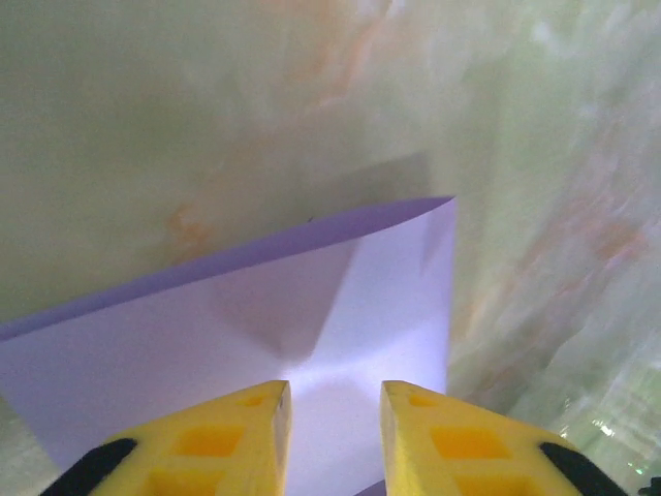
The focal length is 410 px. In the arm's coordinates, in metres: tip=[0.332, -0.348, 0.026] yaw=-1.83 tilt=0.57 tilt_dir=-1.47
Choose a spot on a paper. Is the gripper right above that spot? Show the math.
Paper: pixel (332, 305)
Spot straight below the gripper: (317, 356)
Error right in the picture ≈ 0.003 m
Error up in the picture ≈ 0.014 m
Picture right, in the arm's axes = (cos(yaw), sin(yaw)) = (cos(-1.83), sin(-1.83)) = (-0.256, -0.967)
Picture up, in the arm's axes = (-sin(yaw), cos(yaw)) = (0.967, -0.256)
Move = error right × picture right + error up × picture up = 0.003 × (-0.256, -0.967) + 0.014 × (0.967, -0.256) = (0.013, -0.006) m
Target = tip + move = (0.332, -0.348) + (0.013, -0.006) = (0.345, -0.354) m
Length of the move = √(0.013² + (-0.006)²) = 0.014 m
Lined up (within 0.02 m)? 0.014 < 0.02, so yes
